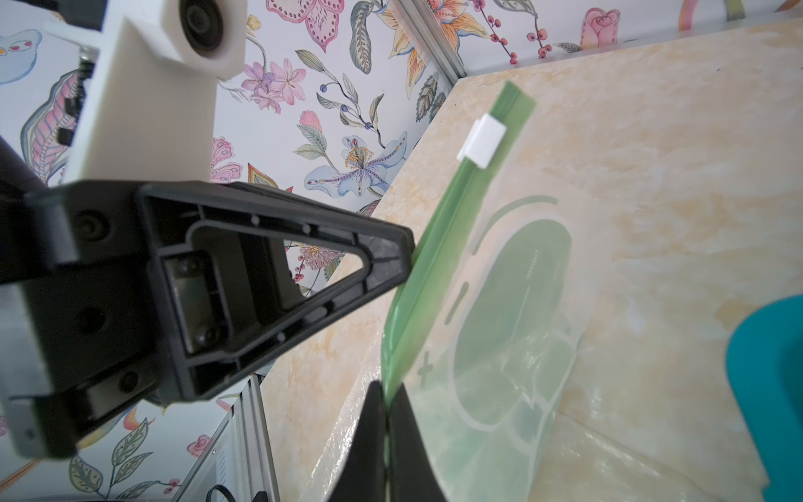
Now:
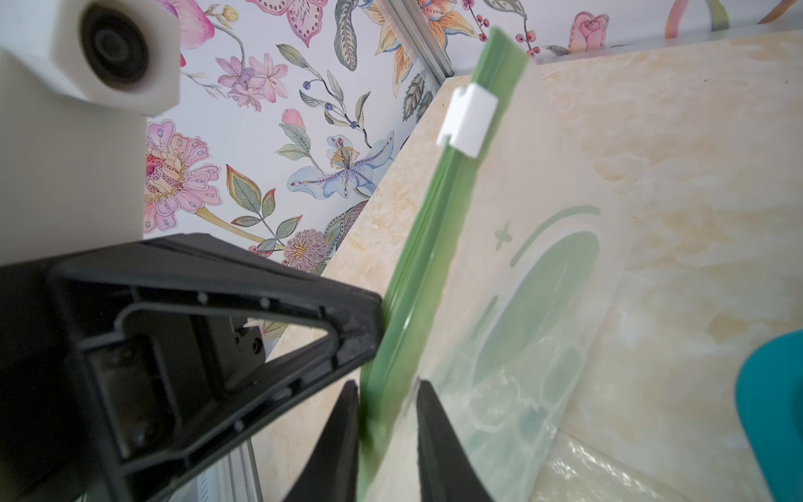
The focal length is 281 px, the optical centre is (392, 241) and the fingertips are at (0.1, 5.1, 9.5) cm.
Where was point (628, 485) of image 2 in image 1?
[631, 466]
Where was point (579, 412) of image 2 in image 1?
[583, 395]
